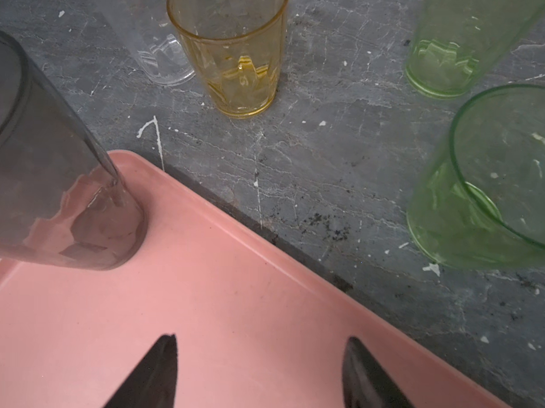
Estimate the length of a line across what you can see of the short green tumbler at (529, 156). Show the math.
Real size ≈ 8.4 cm
Opposite edges: (524, 85), (537, 264)
Apparent size = √((537 − 524)² + (264 − 85)²) = 179 px
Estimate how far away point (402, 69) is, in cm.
28.0
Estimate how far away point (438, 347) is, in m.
0.19
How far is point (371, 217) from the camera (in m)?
0.23
